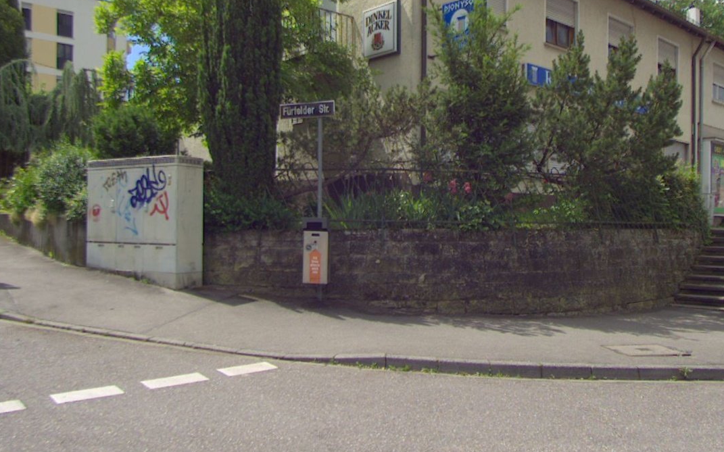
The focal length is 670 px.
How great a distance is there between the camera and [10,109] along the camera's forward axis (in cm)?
1994

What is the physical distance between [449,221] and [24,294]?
5739 millimetres

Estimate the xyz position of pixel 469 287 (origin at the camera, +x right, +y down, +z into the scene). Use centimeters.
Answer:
(156, 85, 963)

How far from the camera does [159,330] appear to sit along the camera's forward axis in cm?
743

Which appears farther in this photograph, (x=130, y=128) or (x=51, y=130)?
(x=51, y=130)

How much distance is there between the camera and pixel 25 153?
2276 centimetres

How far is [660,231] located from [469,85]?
16.5 ft

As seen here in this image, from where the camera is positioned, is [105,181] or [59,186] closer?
[105,181]

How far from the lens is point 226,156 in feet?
32.9

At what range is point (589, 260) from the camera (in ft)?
34.7

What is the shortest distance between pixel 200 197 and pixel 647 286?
7728 mm

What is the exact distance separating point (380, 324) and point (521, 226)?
313 centimetres

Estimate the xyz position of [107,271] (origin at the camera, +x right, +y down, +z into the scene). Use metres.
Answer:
(-3.84, 0.66, 10.21)

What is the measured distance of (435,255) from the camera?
967cm

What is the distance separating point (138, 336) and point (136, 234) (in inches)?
129

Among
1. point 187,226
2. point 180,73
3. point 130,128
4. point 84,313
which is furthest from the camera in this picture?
point 180,73

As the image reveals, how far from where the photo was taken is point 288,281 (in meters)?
9.80

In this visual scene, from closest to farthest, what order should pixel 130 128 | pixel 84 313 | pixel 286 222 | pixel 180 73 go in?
pixel 84 313 → pixel 286 222 → pixel 130 128 → pixel 180 73

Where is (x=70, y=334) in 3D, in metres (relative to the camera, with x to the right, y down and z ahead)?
(-3.03, 1.08, 7.05)

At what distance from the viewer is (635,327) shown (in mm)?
8865

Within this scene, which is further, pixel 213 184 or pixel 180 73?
pixel 180 73

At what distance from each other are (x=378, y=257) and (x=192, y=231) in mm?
2662

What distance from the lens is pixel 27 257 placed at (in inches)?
439
